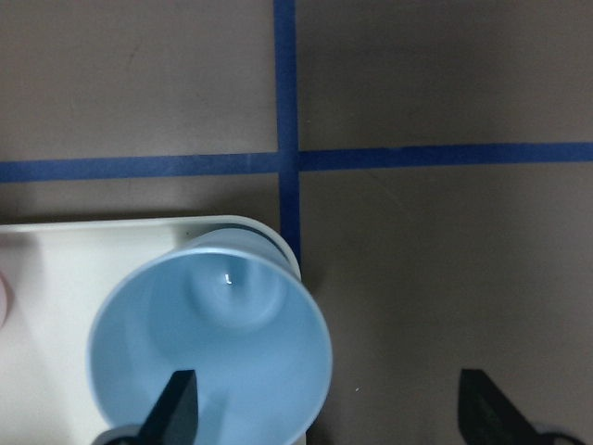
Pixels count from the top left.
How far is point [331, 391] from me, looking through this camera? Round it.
9 in
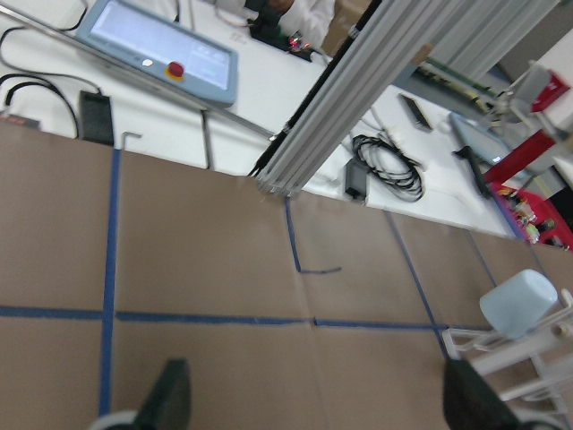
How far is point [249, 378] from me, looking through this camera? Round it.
18 in
